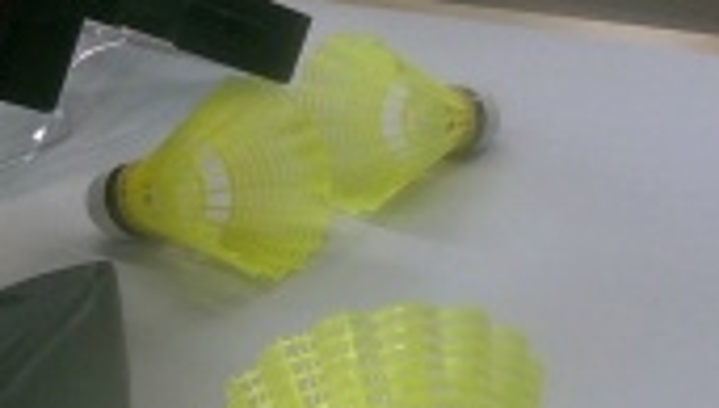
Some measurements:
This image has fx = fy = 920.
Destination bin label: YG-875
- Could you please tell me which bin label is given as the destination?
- YG-875
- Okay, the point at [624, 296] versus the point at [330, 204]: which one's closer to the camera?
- The point at [624, 296].
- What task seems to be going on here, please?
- The gripper seems to be picking up or sorting shuttlecocks, though the exact task isn't clear from one photo.
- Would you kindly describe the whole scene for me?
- Three yellow shuttlecocks are in view on a pale surface, two of them lying with their open ends together and a third partly cut off at the bottom. Dark parts, perhaps belonging to the gripper, show at the left side, along with some clear, shiny material near the top left. The picture is somewhat blurry.
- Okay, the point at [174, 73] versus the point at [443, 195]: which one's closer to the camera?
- The point at [443, 195].
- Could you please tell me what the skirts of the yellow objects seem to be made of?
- They seem to be made of thin, netted plastic.
